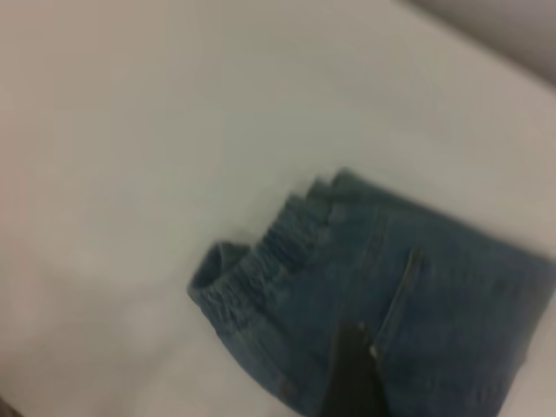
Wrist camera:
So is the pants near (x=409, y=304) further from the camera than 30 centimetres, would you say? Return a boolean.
True
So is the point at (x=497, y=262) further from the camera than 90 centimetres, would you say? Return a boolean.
False
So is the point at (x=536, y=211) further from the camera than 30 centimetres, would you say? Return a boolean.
True
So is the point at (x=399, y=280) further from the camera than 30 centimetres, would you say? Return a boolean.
True
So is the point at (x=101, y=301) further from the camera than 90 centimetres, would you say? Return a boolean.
False
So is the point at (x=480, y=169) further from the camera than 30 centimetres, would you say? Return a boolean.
True
